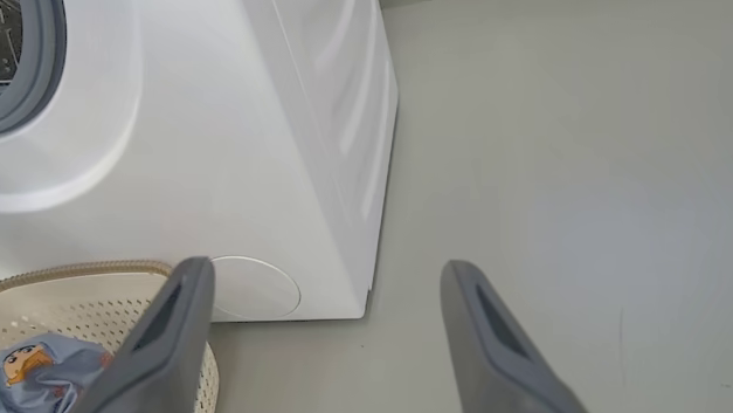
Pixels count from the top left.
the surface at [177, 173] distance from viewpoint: 17.8 inches
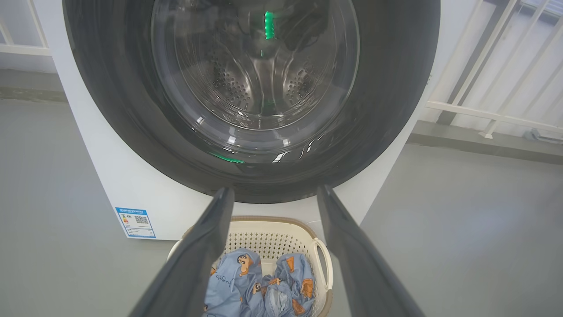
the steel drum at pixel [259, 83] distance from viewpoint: 15.0 inches
